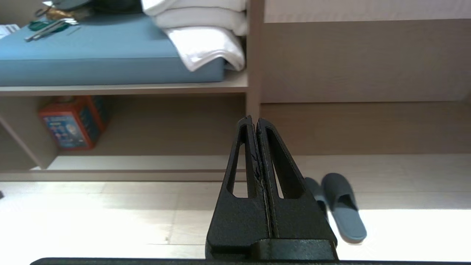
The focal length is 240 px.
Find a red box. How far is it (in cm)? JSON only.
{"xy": [66, 115], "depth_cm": 87.9}
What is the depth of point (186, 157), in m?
0.942
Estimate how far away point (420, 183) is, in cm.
90.6
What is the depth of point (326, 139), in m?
1.097
